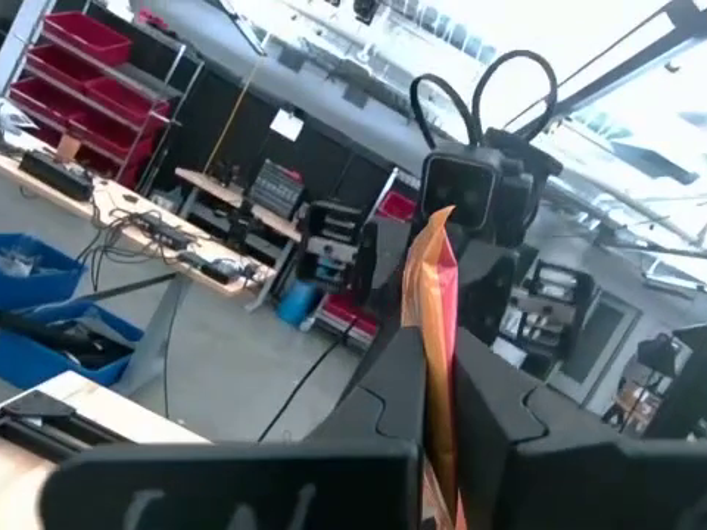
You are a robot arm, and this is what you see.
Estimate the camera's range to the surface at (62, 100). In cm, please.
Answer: Approximately 444.7 cm.
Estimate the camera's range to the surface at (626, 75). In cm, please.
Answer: Approximately 216.2 cm.
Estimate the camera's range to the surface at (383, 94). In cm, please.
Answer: Approximately 466.9 cm.
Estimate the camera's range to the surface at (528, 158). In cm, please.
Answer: Approximately 32.5 cm.
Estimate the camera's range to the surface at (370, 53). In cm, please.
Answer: Approximately 433.4 cm.
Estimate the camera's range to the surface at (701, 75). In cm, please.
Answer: Approximately 305.9 cm.
